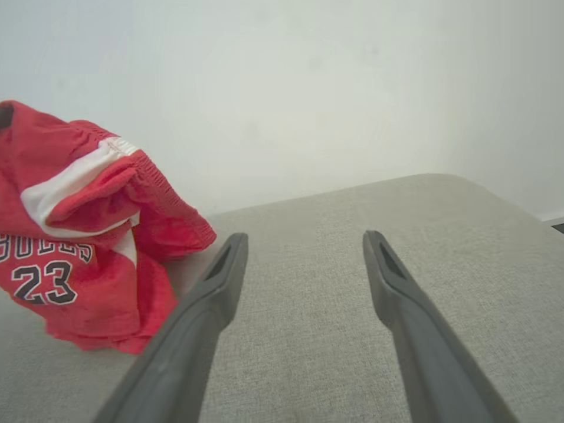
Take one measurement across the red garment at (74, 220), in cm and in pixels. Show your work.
Actual size ≈ 13.2 cm
Edges: (13, 300), (132, 145)
Size in pixels = √((132 - 13)² + (300 - 145)²) = 195 px
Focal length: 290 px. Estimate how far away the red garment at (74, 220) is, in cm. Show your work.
Distance = focal length × actual size / size in pixels = 290 × 13.2 / 195 = 19.6 cm
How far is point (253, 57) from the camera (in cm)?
51.6
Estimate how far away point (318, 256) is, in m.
0.32
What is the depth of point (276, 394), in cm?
20.2
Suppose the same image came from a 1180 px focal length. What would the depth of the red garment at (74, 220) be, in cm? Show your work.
Distance = focal length × actual size / size in pixels = 1180 × 13.2 / 195 = 79.9 cm
